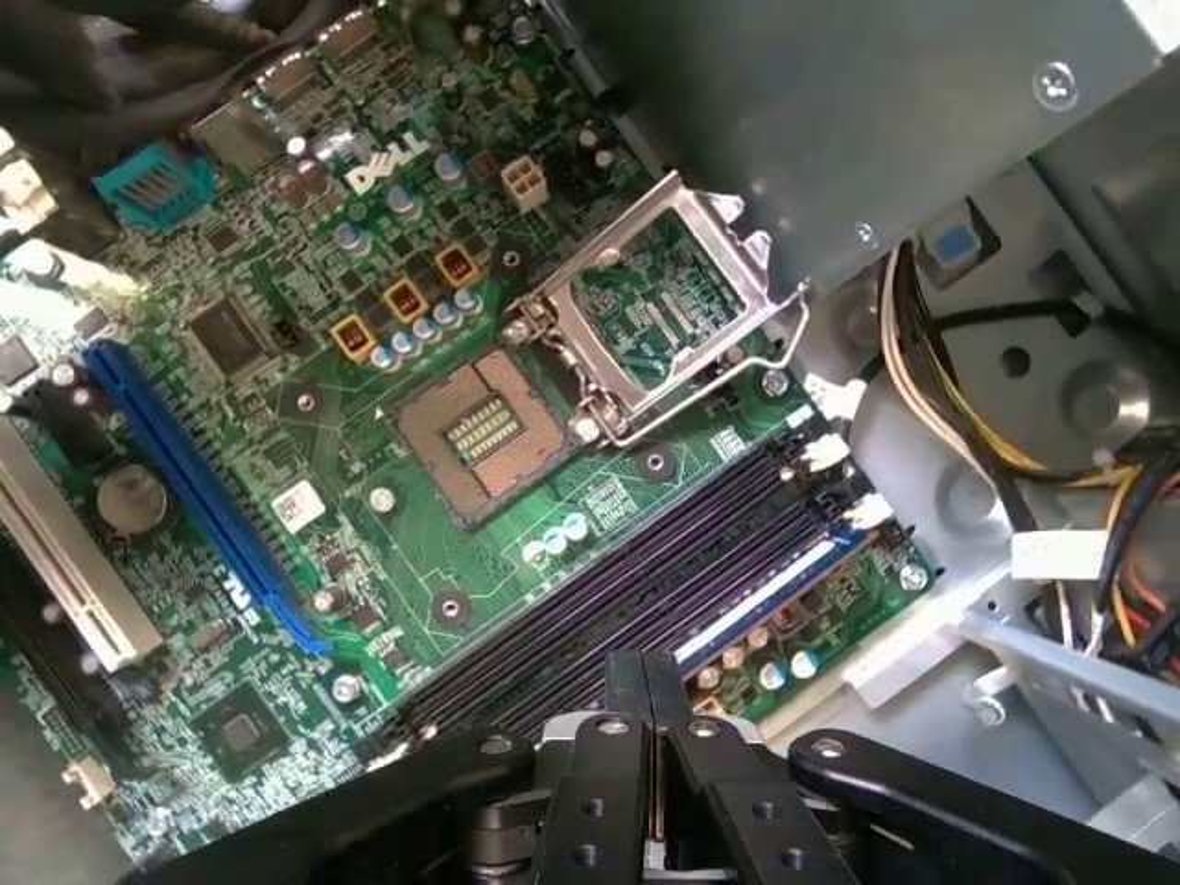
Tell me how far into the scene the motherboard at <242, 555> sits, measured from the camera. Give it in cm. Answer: approximately 20.6 centimetres
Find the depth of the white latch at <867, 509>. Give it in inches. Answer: approximately 8.0 inches
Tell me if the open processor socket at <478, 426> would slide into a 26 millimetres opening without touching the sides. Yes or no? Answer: no
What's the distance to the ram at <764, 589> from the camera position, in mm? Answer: approximately 198 millimetres
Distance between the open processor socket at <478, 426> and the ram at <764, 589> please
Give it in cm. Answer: approximately 9.4 centimetres
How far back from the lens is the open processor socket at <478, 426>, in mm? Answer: approximately 218 millimetres
